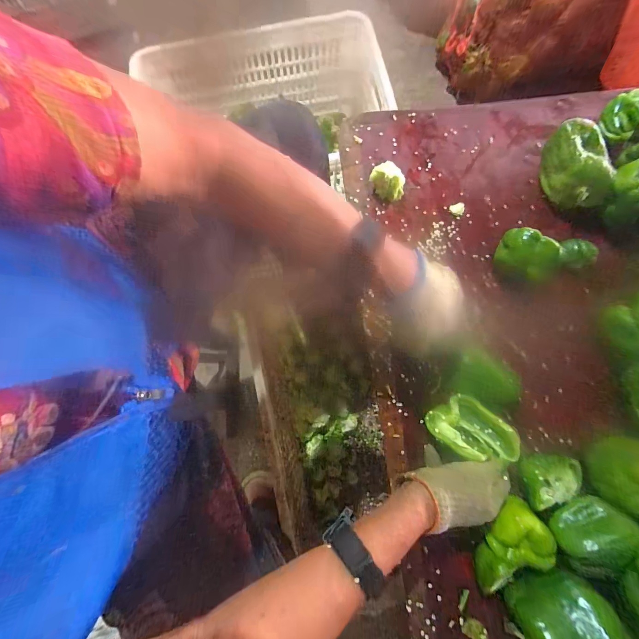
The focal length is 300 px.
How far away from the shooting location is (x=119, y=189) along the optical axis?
201mm

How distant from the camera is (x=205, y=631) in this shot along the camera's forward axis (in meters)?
0.239

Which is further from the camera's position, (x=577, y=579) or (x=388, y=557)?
(x=577, y=579)

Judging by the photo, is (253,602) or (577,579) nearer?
(253,602)

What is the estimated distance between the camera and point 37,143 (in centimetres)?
15.7

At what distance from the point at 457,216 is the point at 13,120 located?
48.3 centimetres

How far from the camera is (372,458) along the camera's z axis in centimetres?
69.5

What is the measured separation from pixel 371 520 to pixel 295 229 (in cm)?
28.3

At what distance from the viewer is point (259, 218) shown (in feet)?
0.879

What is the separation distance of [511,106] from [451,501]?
613mm

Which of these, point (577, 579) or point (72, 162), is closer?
point (72, 162)

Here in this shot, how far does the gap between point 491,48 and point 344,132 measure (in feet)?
2.165

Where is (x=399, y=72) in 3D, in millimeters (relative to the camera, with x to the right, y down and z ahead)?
(255, -779, 969)

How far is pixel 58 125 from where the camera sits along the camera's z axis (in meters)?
0.161

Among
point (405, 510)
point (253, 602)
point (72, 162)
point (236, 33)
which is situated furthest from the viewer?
point (236, 33)

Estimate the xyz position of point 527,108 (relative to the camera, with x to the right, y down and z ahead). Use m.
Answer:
(0.350, -0.354, 0.512)

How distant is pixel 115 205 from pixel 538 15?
106.7 cm

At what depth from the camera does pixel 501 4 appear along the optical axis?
75.7 centimetres

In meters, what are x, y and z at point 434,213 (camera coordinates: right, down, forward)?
(0.178, -0.163, 0.469)

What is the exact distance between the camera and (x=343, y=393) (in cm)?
69.4

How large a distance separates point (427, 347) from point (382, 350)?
62 millimetres

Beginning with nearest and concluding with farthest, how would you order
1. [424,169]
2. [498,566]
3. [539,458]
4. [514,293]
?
[498,566], [539,458], [514,293], [424,169]

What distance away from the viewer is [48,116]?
0.157 metres
